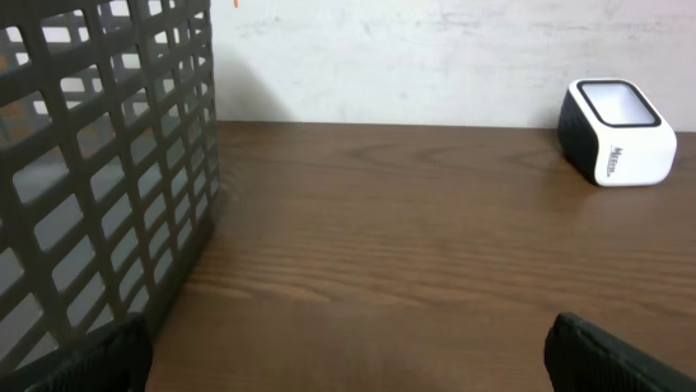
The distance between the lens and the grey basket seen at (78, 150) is 17.5 cm.
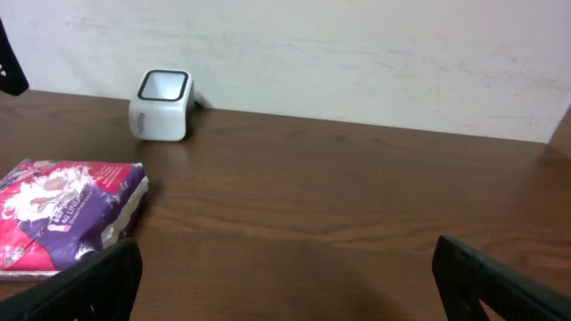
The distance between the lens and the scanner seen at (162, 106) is 44.7 cm.
